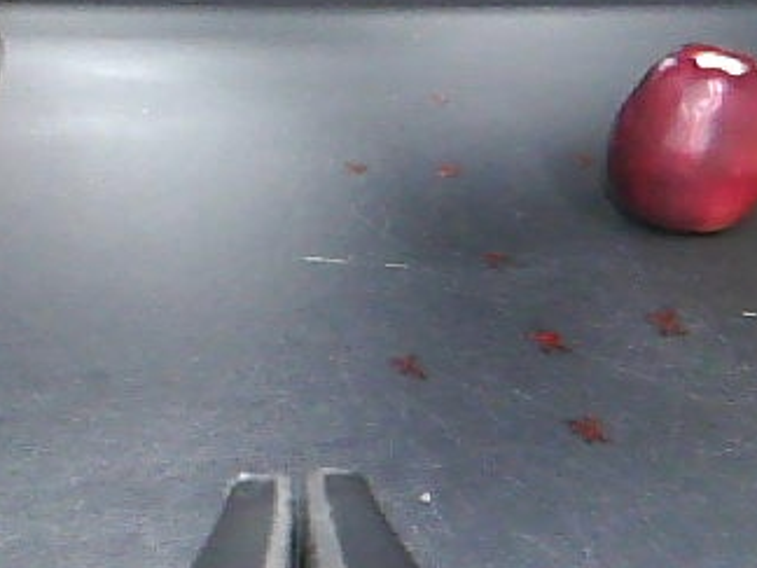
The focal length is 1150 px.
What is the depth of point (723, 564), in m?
0.403
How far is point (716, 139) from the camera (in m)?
0.523
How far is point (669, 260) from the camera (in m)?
0.550
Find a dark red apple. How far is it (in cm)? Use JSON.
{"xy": [695, 143], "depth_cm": 52.5}
